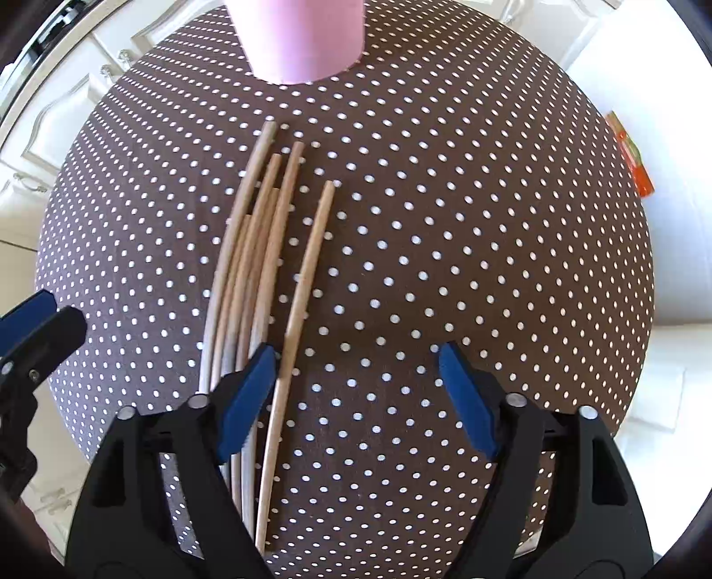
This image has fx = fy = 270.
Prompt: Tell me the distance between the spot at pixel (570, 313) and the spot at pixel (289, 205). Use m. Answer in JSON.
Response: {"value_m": 0.148}

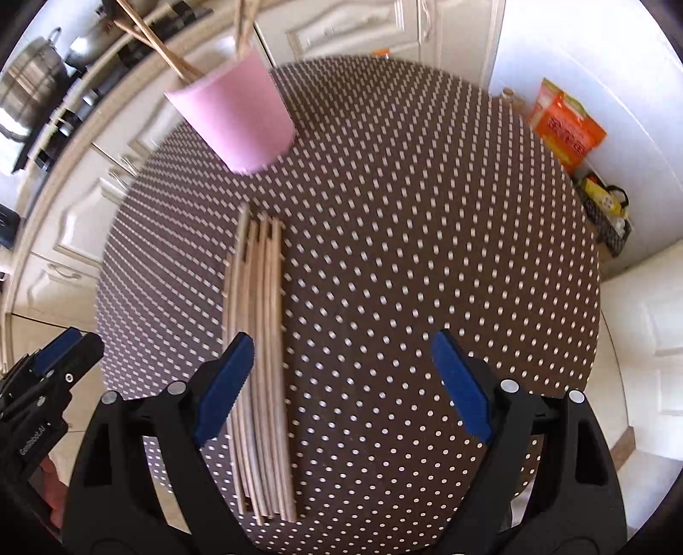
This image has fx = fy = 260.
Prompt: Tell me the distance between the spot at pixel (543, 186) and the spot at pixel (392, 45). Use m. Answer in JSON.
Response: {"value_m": 0.585}

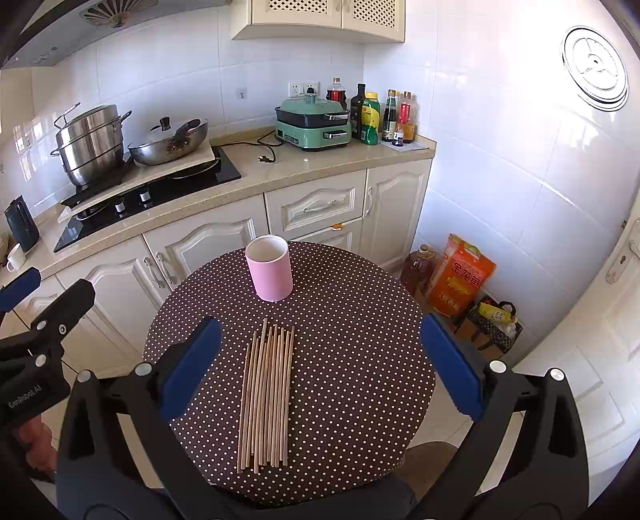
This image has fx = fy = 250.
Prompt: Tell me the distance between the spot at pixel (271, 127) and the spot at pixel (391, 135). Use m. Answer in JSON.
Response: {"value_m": 0.598}

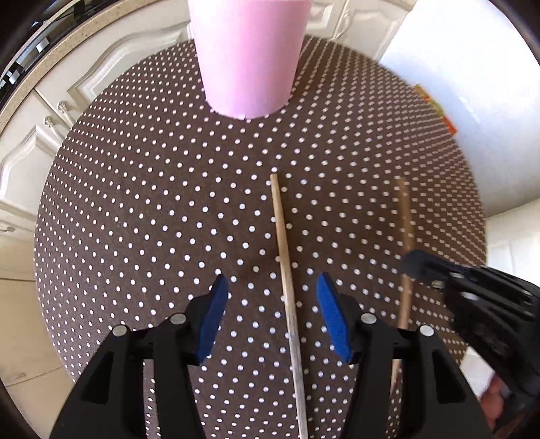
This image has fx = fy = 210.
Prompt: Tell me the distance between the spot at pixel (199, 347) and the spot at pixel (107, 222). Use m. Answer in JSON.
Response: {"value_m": 0.131}

